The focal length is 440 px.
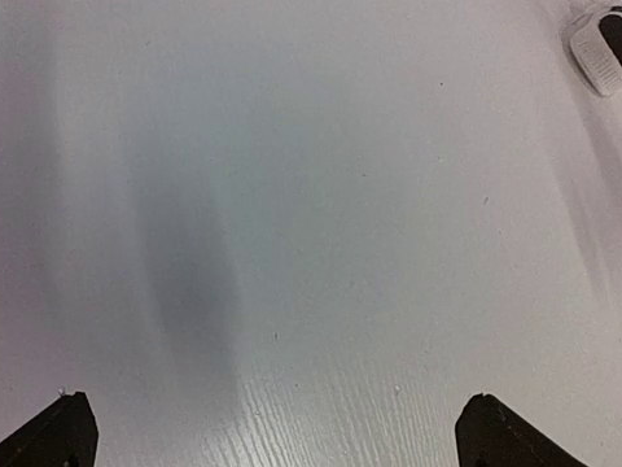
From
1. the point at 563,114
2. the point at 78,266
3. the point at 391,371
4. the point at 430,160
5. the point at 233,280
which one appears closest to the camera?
the point at 78,266

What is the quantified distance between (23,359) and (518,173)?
0.338 m

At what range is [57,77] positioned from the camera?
203 millimetres

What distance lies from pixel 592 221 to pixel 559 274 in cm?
7.6

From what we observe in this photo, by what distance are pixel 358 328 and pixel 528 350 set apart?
0.136 metres

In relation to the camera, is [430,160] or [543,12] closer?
[430,160]

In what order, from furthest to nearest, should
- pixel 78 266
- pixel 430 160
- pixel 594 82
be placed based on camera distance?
pixel 594 82 > pixel 430 160 > pixel 78 266

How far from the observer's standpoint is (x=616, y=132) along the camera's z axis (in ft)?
1.265

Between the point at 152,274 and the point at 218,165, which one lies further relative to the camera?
the point at 218,165

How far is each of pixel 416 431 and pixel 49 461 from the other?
210mm

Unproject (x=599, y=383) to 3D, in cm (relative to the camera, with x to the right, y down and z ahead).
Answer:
(24.0, 12.7, 30.1)

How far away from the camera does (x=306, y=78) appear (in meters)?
0.258

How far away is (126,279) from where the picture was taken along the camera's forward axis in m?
0.198

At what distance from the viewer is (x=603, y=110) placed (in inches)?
15.14

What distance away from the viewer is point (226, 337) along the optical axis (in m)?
0.210

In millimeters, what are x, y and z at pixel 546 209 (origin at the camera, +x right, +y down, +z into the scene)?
(184, -16, 312)

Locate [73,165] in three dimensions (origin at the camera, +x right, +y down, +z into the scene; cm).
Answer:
(-12.0, -3.3, 19.9)

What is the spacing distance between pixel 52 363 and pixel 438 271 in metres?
0.218

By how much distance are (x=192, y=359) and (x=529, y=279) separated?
0.759 feet

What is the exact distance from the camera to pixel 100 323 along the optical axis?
0.189 meters

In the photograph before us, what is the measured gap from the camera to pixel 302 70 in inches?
10.16

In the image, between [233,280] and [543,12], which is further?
[543,12]

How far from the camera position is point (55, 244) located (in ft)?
0.618
